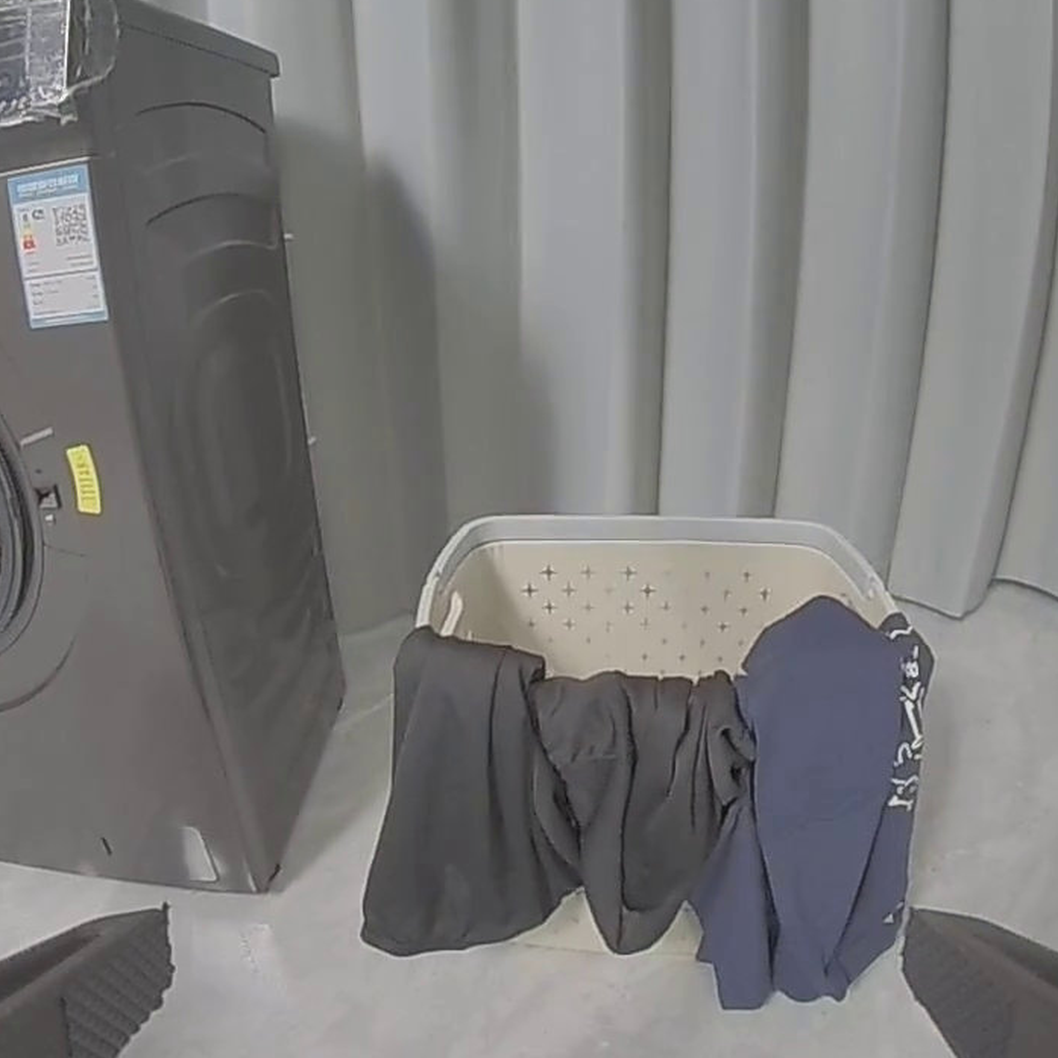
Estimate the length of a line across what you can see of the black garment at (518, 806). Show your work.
Real size ~ 23.8 cm
Edges: (391, 789), (719, 833)
Size in the image = sqrt((719 - 391)**2 + (833 - 789)**2) = 331 px
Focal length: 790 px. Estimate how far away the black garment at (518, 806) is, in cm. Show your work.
Depth = focal length * real size / size in the image = 790 * 23.8 / 331 = 56.8 cm
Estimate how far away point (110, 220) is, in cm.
49.5
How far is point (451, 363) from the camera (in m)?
1.020
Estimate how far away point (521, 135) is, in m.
0.987
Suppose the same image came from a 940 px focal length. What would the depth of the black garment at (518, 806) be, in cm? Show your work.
Depth = focal length * real size / size in the image = 940 * 23.8 / 331 = 67.6 cm
